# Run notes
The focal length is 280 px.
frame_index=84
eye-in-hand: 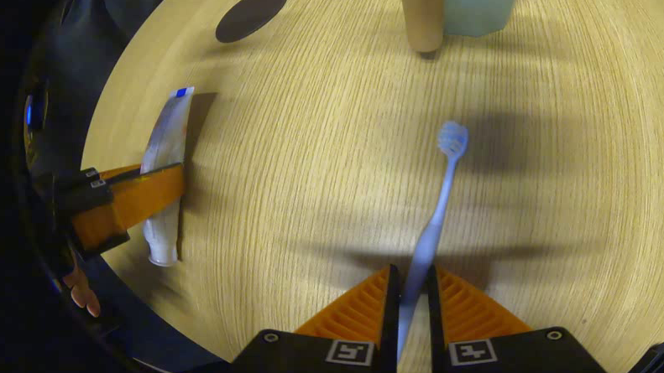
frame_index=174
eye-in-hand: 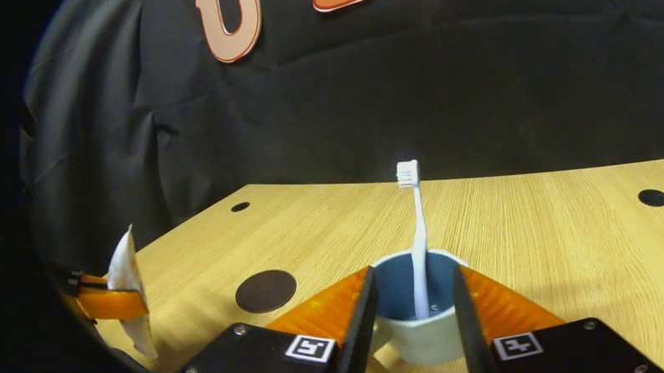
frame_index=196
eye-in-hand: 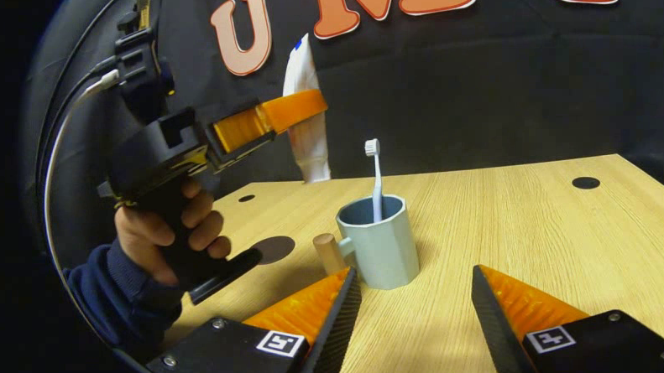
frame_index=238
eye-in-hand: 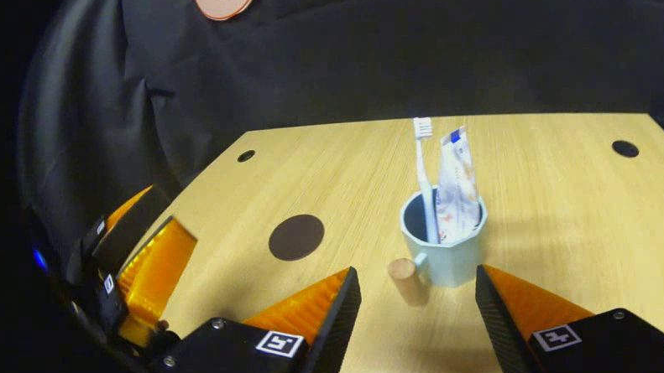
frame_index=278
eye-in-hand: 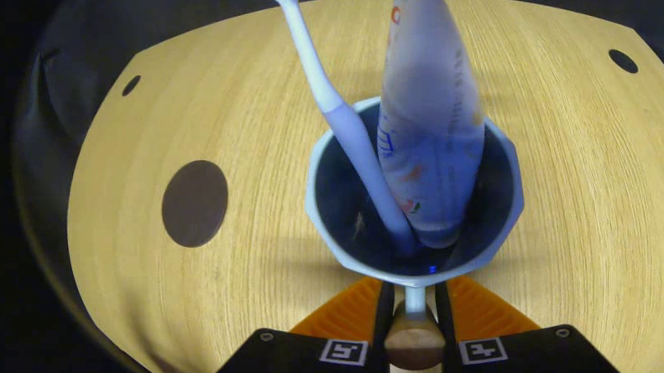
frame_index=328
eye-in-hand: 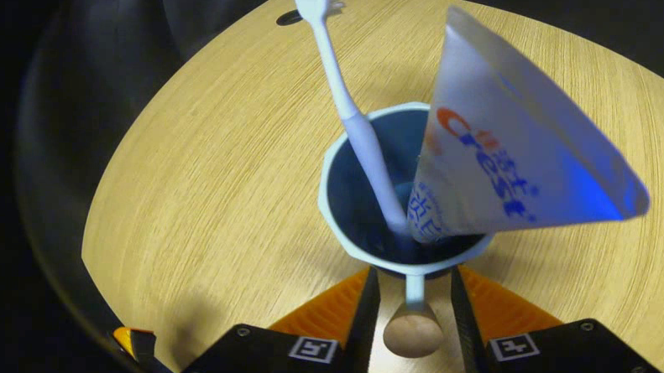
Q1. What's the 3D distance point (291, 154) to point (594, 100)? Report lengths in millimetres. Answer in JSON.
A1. {"estimate_mm": 369}

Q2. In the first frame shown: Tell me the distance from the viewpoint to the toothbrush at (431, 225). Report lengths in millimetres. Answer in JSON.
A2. {"estimate_mm": 143}

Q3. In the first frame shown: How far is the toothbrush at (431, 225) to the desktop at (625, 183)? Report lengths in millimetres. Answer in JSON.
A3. {"estimate_mm": 142}

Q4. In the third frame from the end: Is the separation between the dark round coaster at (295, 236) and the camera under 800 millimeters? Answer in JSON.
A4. {"estimate": true}

